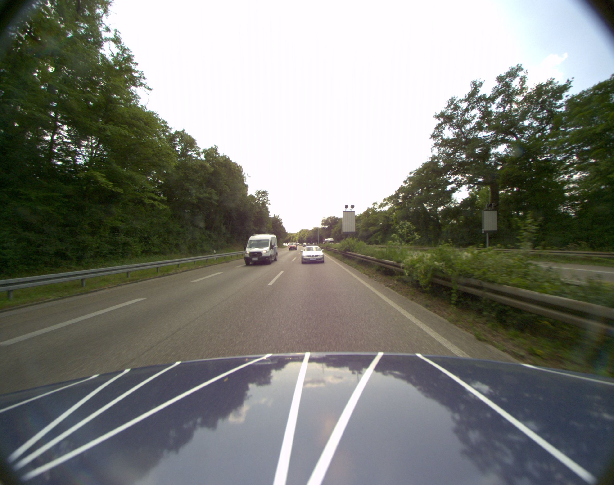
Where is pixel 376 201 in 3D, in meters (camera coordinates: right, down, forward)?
(20.53, -13.00, 64.80)

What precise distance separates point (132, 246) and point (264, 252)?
8.81 m

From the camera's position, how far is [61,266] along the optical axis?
1020 centimetres

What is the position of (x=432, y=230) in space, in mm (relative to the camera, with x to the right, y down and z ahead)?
(20987, -2392, 36501)

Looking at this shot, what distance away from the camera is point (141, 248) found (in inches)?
619

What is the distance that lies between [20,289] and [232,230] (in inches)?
1305

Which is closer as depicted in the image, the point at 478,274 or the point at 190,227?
the point at 478,274

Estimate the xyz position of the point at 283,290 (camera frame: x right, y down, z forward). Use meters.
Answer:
(-0.88, 1.65, 7.77)

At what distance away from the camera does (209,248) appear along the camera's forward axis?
25978mm

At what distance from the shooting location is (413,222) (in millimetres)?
39404

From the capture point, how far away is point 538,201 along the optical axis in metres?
19.9

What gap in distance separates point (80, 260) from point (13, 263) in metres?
2.83

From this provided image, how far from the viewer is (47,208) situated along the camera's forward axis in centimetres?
970

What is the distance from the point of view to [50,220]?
9904 millimetres

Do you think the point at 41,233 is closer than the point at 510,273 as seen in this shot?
No

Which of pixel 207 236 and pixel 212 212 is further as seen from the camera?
pixel 212 212

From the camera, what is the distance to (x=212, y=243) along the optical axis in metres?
27.0

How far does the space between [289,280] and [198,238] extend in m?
18.0

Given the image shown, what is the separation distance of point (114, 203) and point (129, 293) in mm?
7402

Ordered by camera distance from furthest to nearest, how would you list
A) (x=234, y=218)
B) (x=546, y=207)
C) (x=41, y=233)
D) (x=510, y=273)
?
(x=234, y=218) → (x=546, y=207) → (x=41, y=233) → (x=510, y=273)

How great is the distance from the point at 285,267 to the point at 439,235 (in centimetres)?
2959

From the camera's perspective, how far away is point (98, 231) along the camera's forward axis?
12.3m

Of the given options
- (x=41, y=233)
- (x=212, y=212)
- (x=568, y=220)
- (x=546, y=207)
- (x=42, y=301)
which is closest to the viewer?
(x=42, y=301)
